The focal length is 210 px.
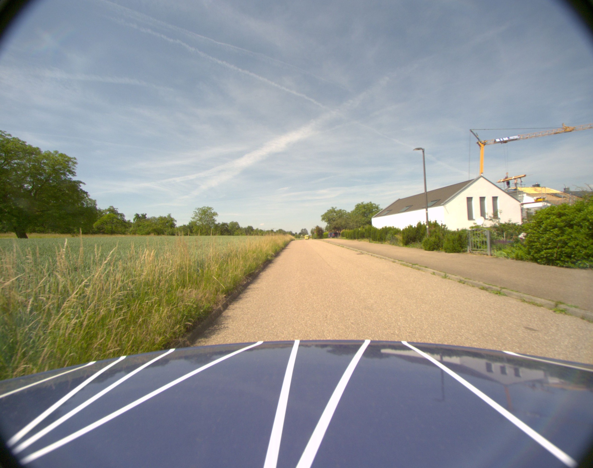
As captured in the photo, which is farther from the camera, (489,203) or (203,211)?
(203,211)

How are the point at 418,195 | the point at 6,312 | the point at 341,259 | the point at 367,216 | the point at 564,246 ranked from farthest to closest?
the point at 367,216 → the point at 418,195 → the point at 341,259 → the point at 564,246 → the point at 6,312

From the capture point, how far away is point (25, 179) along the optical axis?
32176mm

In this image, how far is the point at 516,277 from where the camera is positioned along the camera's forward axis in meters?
5.94

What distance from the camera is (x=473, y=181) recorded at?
21620mm

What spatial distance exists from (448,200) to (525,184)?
23168 millimetres

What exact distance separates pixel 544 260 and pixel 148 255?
1289 cm

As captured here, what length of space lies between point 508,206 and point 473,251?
18.3m

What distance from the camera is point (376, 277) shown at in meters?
7.48

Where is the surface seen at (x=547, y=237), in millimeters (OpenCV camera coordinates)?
(7599, 45, 6329)

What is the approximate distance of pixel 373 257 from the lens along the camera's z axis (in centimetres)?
1231

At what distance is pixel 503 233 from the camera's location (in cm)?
1243

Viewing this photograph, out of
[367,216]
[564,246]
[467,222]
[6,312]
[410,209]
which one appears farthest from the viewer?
[367,216]

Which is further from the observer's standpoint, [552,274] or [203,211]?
[203,211]

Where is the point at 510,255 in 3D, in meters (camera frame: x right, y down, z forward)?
(8.15, 0.74, 7.96)

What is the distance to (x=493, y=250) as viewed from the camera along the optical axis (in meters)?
10.2

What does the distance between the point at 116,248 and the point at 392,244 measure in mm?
18202

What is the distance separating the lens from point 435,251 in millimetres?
11648

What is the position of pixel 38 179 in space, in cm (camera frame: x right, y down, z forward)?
(-3691, -807, 2961)

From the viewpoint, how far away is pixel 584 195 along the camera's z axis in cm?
834

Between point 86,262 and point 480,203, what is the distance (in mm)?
28923

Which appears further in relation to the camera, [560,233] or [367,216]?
[367,216]

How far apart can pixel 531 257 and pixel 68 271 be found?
13117 mm
